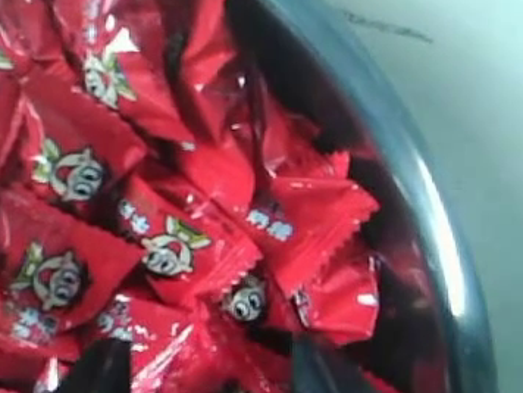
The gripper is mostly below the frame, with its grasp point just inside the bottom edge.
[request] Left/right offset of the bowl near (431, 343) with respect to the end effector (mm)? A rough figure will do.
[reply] 41 millimeters right
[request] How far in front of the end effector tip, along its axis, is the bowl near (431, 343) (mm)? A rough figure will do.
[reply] roughly 16 millimeters
